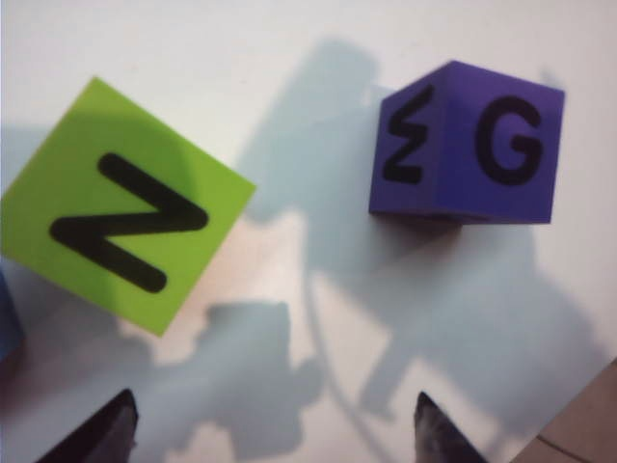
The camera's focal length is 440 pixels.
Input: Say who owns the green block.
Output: I can't tell who owns the green block from a photo.
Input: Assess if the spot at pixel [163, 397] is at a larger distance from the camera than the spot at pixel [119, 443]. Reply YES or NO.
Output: YES
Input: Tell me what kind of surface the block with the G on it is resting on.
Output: It is resting on a white surface.
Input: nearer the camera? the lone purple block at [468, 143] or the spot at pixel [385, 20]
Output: the lone purple block at [468, 143]
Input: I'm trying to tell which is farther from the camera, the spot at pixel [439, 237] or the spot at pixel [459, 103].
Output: the spot at pixel [439, 237]
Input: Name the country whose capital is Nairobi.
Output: Nairobi is the capital of Kenya.
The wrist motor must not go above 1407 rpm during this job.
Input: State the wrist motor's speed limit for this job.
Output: 1407 rpm
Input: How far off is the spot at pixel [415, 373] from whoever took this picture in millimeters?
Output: roughly 202 mm
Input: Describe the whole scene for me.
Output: The view looks down on a white surface with a bright green block and a purple block, both marked with black letters, and part of a dark blue object at the left edge. Soft shadows fall across the surface, and two dark gripper tips show at the bottom.
